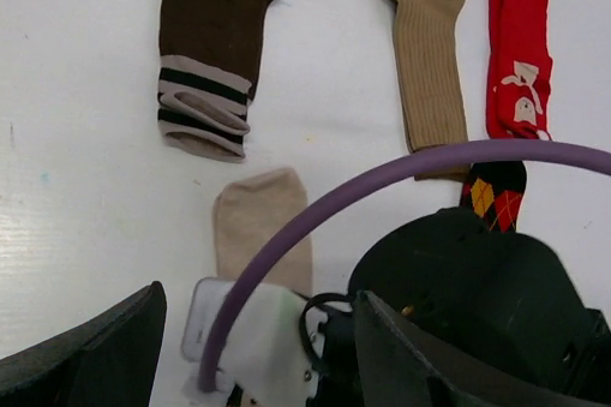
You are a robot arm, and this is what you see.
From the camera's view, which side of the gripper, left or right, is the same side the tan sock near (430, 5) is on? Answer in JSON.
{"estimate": "right"}
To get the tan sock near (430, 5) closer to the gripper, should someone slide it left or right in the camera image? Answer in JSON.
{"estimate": "left"}
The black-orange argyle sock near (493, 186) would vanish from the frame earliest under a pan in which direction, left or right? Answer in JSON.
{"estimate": "left"}
